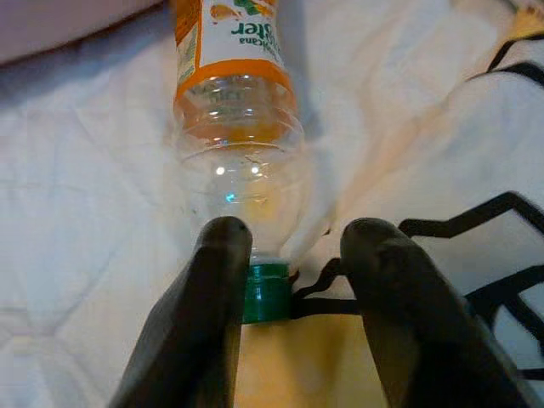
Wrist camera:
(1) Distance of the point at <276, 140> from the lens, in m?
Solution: Estimated at 0.14 m.
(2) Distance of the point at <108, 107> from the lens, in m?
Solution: Estimated at 0.20 m.
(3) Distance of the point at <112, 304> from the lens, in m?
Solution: Estimated at 0.16 m.
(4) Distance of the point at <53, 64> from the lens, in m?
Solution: Estimated at 0.22 m.
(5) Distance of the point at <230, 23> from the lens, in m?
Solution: Estimated at 0.14 m.
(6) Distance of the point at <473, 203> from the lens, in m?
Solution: Estimated at 0.11 m.
